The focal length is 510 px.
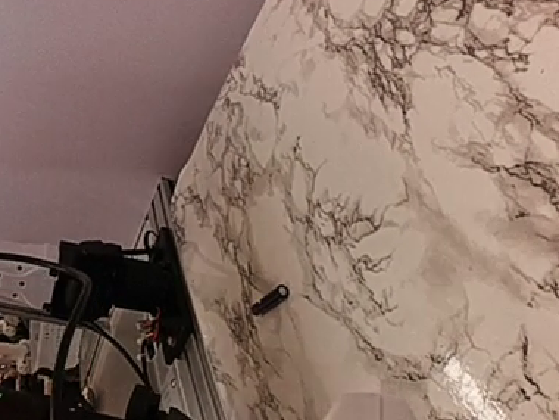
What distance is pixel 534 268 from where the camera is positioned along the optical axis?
20.9cm

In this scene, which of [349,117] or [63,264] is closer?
[349,117]

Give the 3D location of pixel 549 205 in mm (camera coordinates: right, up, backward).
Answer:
(124, 3, -210)

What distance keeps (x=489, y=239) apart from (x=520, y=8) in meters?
0.134

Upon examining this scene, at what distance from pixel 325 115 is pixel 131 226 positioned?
1.624ft

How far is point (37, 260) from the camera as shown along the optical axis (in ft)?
1.622

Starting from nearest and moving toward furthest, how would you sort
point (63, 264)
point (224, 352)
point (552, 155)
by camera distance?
1. point (552, 155)
2. point (224, 352)
3. point (63, 264)

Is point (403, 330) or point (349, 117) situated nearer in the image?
point (403, 330)

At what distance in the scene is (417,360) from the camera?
0.257 meters

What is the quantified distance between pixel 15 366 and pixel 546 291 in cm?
150.2

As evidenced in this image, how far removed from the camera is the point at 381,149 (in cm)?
33.0

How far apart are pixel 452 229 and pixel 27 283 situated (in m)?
0.441

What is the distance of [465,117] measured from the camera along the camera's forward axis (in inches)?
10.63

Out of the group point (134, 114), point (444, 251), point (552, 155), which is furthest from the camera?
point (134, 114)

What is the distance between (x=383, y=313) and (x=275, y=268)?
13.6 cm

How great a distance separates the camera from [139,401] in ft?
1.004

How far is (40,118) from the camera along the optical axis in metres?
0.664

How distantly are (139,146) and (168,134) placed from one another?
0.155ft

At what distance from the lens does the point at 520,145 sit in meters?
0.234

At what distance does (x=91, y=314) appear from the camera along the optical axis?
549 millimetres

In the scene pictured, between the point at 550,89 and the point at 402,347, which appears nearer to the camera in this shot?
the point at 550,89

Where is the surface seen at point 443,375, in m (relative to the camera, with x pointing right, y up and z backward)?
(0.083, -0.084, -0.239)

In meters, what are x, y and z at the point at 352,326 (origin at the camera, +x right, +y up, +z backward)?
(0.045, -0.073, -0.311)
